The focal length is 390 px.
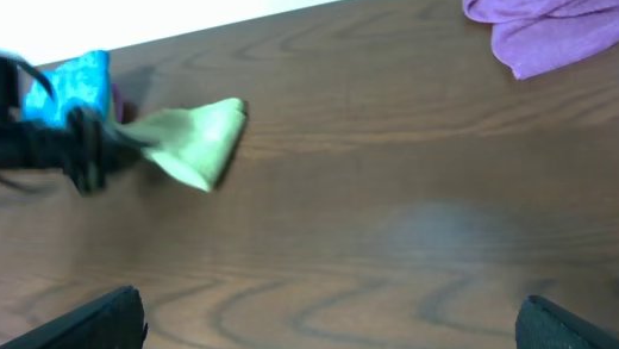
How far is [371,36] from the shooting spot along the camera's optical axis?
2.059 ft

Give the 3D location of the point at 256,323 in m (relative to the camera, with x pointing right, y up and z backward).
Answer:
(-0.057, -0.162, -0.419)

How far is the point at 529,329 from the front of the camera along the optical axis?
87 millimetres

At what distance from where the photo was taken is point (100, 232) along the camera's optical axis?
0.57 meters

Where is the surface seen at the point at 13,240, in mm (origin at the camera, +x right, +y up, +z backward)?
(-465, -103, -623)

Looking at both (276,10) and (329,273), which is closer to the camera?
(329,273)

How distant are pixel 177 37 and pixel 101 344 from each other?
83.8cm

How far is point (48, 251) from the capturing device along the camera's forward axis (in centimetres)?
58.4

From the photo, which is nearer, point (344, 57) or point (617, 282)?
point (617, 282)

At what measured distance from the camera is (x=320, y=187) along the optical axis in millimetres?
492

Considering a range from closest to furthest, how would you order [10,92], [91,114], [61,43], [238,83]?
[10,92]
[91,114]
[238,83]
[61,43]

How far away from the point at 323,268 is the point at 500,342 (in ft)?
0.62

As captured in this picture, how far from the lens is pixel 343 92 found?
1.889 ft

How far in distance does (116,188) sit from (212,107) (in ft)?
0.65

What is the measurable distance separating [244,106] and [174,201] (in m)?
0.19

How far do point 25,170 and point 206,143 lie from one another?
21.2 centimetres

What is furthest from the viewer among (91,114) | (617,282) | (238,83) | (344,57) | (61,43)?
(61,43)

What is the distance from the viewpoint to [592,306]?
32.7 cm

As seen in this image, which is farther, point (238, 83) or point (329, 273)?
point (238, 83)

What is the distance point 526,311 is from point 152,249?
1.674 ft

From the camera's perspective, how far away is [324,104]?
0.57 metres

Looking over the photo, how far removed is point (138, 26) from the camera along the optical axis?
33.31 inches

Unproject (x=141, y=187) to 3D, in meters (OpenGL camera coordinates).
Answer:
(-0.255, -0.020, -0.598)
